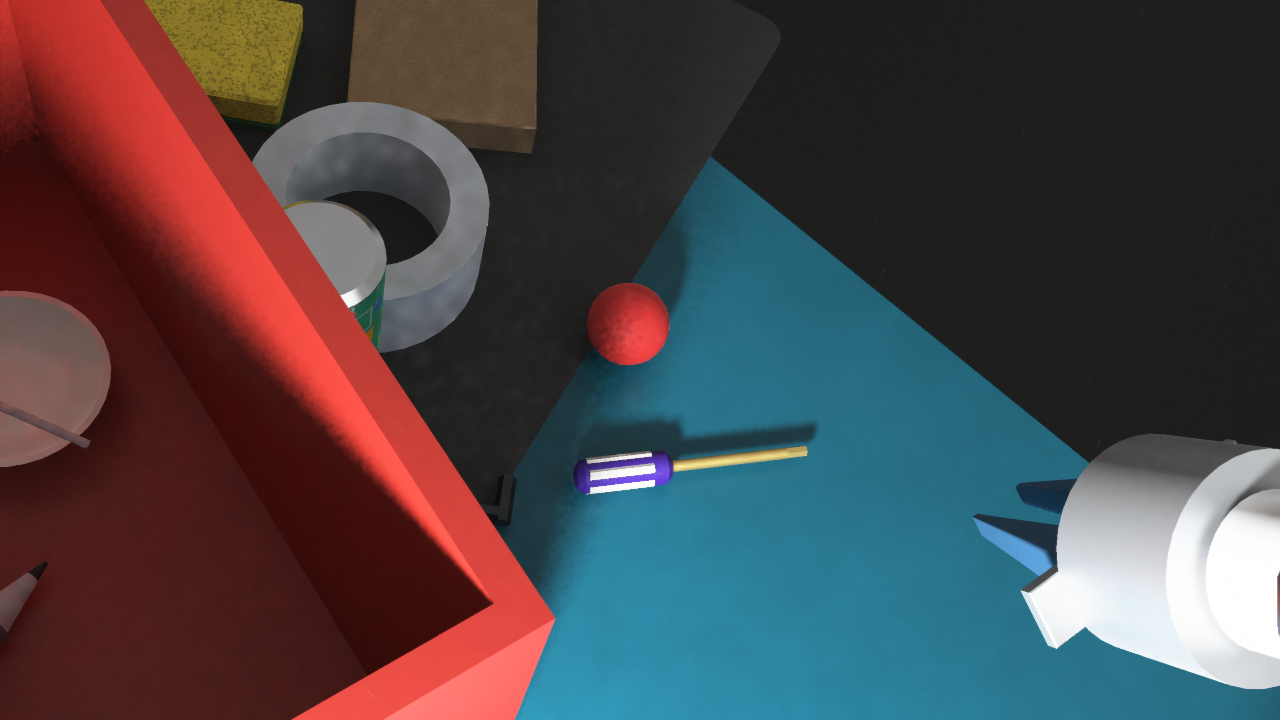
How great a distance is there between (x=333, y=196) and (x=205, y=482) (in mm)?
168

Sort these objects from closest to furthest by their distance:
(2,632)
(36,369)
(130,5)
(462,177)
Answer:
1. (130,5)
2. (2,632)
3. (36,369)
4. (462,177)

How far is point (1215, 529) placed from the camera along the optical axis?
48.0 centimetres

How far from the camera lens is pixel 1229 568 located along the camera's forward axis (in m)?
0.467

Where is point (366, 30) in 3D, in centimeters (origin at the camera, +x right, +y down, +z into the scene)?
(-14.2, -17.1, 80.9)

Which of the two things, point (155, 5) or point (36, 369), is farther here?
point (155, 5)

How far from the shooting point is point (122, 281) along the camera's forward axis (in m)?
0.733

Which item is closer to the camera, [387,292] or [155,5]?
[387,292]

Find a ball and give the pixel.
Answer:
(628,324)

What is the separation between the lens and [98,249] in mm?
738

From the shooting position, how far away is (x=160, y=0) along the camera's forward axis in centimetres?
79.1

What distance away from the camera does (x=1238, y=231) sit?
6.185ft

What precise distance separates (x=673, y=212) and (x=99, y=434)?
30.6 cm

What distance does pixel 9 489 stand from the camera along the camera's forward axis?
2.207ft

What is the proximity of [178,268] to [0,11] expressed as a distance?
0.523 ft

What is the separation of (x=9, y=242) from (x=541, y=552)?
29.0cm

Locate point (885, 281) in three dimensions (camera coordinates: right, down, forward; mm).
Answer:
(275, -88, 1749)

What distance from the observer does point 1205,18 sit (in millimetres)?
2061
